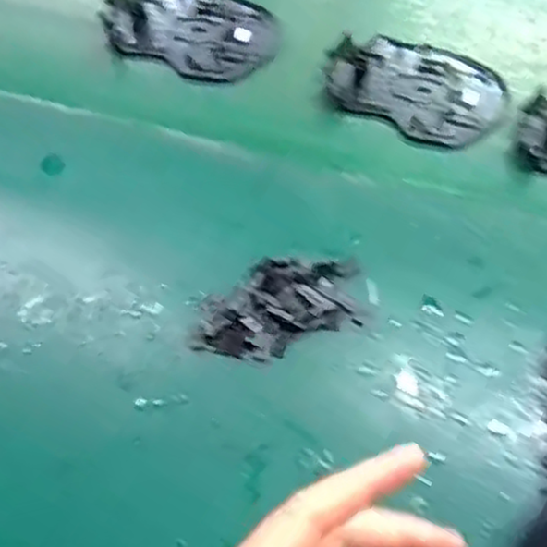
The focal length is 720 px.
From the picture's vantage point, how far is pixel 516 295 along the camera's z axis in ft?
1.36

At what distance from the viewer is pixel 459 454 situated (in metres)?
0.37

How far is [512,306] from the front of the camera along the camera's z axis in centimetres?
41.0

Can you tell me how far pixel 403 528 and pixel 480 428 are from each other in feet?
0.38

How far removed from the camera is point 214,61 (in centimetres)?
48.9

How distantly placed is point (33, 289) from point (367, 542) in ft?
0.78

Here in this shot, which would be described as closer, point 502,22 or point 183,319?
point 183,319

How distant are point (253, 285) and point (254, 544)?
0.18 metres

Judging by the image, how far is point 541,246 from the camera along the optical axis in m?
0.43

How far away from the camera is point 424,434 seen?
37.5 centimetres

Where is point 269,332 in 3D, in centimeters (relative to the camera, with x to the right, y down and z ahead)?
(-0.2, 3.2, 39.3)

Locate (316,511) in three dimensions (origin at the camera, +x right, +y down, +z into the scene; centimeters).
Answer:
(1.5, 8.2, 24.7)

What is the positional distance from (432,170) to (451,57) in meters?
0.09

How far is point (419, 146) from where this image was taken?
0.46 metres

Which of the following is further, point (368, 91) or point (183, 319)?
point (368, 91)

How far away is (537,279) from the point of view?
418 millimetres

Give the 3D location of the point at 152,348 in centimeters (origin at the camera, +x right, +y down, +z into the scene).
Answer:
(-6.6, 4.1, 39.5)

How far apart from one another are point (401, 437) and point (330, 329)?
6.8 centimetres

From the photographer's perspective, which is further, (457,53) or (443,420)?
(457,53)

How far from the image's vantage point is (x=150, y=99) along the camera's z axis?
1.574 feet

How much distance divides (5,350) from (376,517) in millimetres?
226
